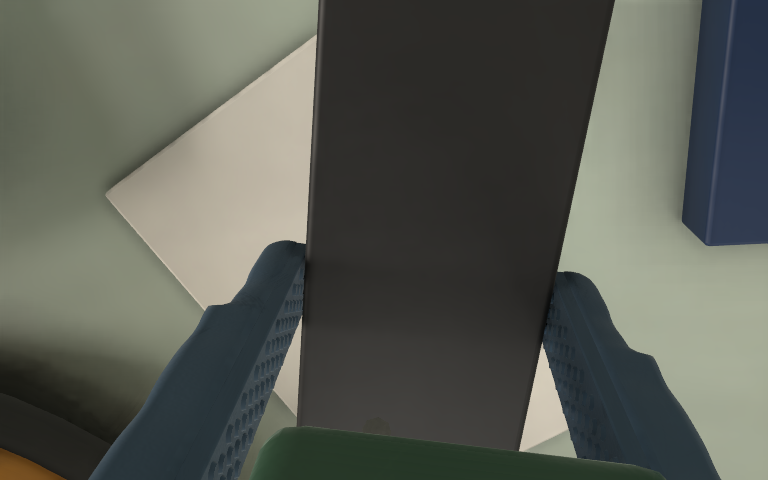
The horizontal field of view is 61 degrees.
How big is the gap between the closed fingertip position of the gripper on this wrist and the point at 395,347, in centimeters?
1.8

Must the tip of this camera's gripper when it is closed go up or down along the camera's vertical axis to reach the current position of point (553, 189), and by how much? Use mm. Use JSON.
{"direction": "up", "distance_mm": 23}

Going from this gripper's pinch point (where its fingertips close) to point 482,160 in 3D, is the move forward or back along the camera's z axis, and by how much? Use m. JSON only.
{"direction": "back", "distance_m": 0.025}

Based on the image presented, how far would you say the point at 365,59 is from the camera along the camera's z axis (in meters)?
0.137

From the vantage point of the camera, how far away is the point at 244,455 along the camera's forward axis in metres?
0.114

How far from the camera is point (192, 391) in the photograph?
0.339 ft

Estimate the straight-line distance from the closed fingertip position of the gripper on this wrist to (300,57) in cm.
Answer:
13.4

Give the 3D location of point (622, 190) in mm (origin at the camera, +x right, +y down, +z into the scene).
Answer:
(102, -21, 278)

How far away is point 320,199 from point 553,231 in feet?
0.176

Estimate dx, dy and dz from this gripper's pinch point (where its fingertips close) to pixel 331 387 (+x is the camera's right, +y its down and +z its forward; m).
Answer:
(-0.024, 0.026, 0.000)

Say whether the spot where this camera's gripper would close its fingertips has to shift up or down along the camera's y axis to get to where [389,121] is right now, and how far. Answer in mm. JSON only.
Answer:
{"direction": "up", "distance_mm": 38}

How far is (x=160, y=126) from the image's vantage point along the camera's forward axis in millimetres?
281

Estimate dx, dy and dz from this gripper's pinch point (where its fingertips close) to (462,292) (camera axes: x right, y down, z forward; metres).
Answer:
(0.008, 0.001, -0.012)

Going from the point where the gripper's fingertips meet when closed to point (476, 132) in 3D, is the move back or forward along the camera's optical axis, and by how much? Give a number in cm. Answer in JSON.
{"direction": "back", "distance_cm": 2.7}

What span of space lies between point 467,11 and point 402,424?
0.103 metres

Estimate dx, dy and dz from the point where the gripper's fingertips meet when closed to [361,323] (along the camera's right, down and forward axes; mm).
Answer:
(-16, 9, -7)

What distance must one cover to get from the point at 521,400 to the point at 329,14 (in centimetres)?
10.4

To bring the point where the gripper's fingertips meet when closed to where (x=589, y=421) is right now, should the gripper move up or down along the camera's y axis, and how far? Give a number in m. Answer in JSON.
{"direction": "down", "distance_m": 0.020}

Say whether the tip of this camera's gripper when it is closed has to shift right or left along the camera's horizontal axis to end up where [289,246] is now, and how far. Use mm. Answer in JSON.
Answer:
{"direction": "left", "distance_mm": 34}

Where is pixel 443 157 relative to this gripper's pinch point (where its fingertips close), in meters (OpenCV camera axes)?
(0.002, -0.030, -0.024)
